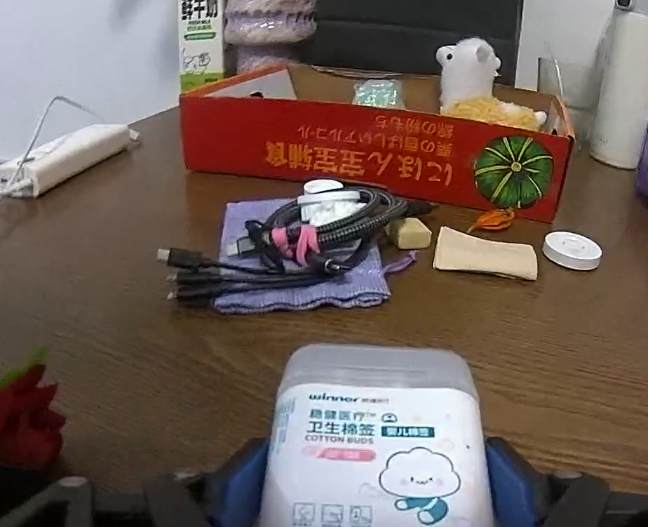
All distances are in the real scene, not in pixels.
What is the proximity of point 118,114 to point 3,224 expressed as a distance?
2.073 feet

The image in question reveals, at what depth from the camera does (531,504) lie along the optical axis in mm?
86

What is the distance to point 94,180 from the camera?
0.46m

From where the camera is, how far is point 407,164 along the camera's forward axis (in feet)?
1.27

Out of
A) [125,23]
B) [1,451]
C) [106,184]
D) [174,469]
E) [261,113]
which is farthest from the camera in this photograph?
[125,23]

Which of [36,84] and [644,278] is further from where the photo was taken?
[36,84]

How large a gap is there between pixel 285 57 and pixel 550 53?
1.175 ft

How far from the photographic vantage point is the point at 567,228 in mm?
361

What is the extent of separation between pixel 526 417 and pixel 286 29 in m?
0.60

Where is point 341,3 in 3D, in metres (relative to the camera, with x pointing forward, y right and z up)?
(0.599, 0.015, 0.328)

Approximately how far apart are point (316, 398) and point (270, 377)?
4.08 inches

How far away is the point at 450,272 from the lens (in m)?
0.30

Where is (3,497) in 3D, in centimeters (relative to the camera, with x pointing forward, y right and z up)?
(12.9, -10.3, -6.8)

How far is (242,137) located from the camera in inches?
16.67

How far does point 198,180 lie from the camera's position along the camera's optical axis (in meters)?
0.44

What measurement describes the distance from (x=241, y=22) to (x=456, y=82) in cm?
31.8

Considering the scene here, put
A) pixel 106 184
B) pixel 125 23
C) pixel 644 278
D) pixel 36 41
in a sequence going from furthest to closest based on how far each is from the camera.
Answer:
pixel 36 41 > pixel 125 23 > pixel 106 184 > pixel 644 278

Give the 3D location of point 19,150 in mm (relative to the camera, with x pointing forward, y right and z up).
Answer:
(1108, -750, 294)

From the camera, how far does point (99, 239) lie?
1.129ft

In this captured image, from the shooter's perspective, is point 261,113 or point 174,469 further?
point 261,113

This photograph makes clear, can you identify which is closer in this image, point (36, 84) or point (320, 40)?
point (320, 40)

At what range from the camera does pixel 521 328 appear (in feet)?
0.81

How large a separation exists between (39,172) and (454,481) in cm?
45.3
